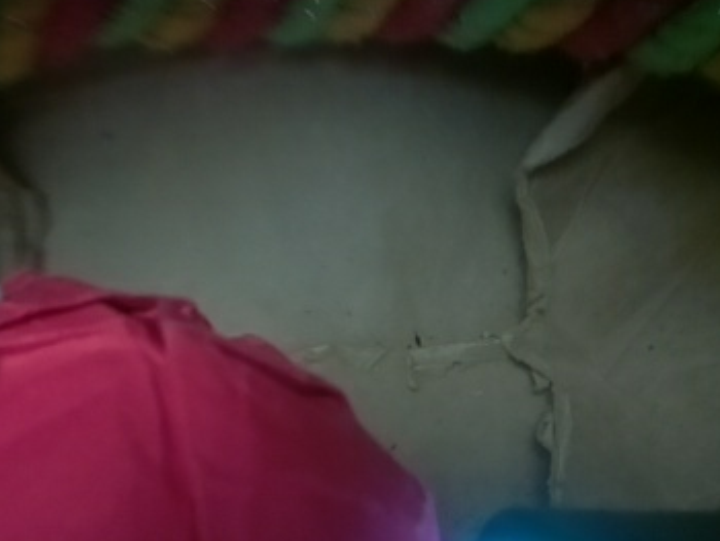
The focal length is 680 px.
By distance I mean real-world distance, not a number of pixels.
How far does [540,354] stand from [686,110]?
0.055 meters

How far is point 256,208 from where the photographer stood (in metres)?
0.139

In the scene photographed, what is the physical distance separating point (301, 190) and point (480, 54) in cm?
4.3

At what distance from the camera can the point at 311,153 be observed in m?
0.140

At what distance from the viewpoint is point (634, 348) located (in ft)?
0.484

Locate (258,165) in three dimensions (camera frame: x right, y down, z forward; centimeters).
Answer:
(-2.0, -2.1, 13.9)

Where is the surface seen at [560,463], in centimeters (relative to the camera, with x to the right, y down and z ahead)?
(4.1, 3.9, 14.3)

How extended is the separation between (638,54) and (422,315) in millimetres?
59

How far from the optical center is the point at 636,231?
0.478 ft

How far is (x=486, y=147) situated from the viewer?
0.143m

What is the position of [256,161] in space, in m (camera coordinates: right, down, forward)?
(-0.021, -0.022, 0.139)

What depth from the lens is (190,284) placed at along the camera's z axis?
13.7cm

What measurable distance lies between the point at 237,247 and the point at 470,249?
4.7 cm

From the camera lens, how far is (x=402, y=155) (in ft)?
0.464

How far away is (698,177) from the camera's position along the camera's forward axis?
0.146 meters

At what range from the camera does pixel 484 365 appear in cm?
14.5

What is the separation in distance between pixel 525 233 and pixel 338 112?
0.044 meters

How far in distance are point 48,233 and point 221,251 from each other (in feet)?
0.117
